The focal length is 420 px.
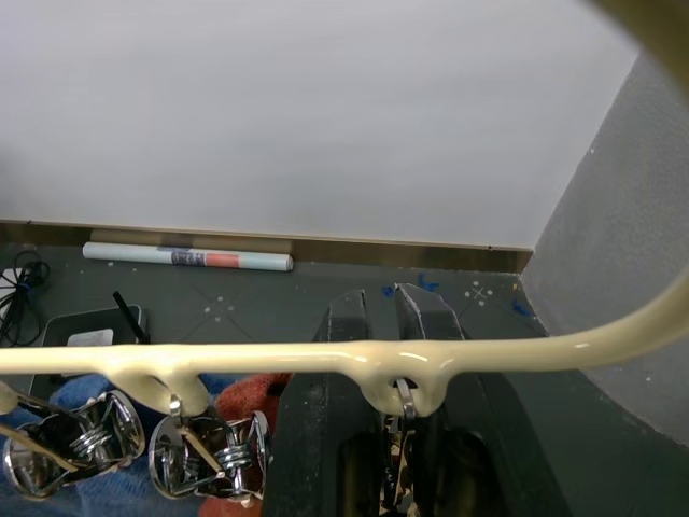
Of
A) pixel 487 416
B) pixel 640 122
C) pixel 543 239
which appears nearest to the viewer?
pixel 487 416

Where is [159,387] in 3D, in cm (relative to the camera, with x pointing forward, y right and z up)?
(6.8, -3.0, -2.1)

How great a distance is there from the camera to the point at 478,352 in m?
0.062

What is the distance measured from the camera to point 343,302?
0.277ft

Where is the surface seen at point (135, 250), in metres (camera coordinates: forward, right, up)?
(1.023, -0.514, 0.016)

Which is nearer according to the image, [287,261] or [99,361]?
[99,361]

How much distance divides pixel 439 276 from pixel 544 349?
102.0 cm

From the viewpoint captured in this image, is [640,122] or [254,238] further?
[254,238]

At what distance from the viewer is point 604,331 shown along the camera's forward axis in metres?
0.069

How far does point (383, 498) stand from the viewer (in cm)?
6.8

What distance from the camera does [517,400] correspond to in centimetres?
6.5

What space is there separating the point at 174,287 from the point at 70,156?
352mm

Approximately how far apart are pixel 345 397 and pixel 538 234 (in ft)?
3.474

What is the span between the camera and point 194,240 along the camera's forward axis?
3.424ft

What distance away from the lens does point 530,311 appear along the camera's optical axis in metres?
1.009

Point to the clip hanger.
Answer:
(324, 361)

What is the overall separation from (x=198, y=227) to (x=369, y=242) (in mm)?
419

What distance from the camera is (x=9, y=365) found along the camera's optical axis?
2.52 inches
